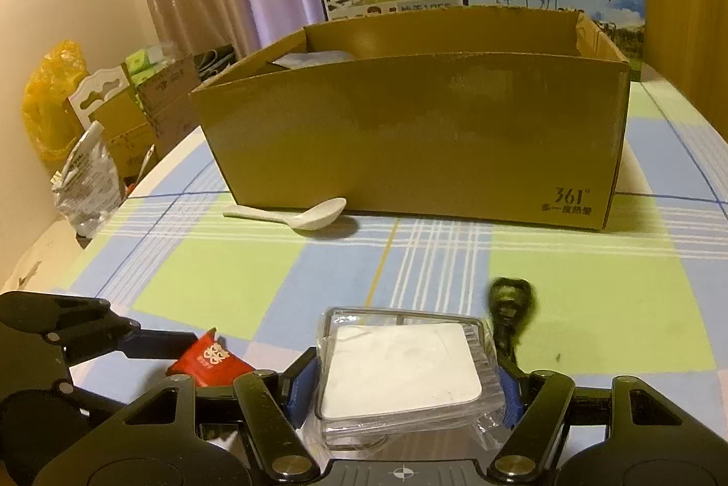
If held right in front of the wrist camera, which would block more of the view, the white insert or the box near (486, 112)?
The box
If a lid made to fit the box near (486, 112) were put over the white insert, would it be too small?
No
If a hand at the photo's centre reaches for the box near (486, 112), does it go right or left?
Right
